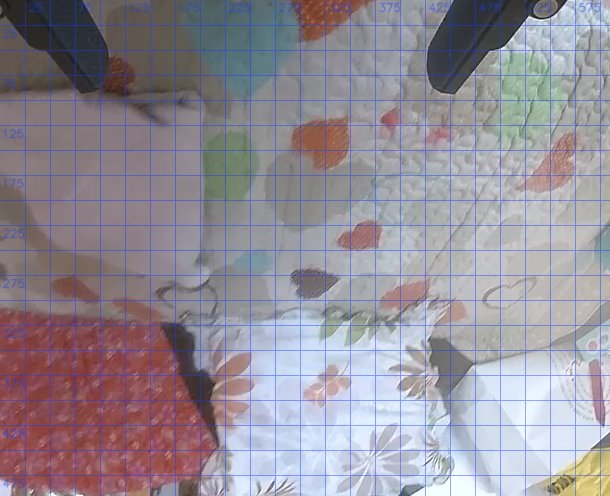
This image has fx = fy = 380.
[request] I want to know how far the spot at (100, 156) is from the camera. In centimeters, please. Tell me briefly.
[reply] It's roughly 27.6 cm from the lens.
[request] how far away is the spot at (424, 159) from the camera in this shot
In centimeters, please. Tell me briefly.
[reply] 35.8 cm, roughly.
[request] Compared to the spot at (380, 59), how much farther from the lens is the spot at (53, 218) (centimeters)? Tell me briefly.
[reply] About 7.8 cm.
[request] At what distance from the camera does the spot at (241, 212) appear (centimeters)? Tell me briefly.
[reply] Roughly 41.3 cm.
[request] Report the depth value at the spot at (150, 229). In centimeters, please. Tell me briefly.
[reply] Maybe 35.2 cm.
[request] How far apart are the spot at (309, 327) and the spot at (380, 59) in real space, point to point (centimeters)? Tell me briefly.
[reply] 45.2 cm
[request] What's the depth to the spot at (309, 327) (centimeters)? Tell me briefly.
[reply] I'd estimate 61.7 cm.
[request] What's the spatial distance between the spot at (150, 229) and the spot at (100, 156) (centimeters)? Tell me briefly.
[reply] Best guess: 9.7 cm.
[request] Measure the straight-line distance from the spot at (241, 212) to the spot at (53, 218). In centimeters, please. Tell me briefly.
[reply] Approximately 21.3 cm.
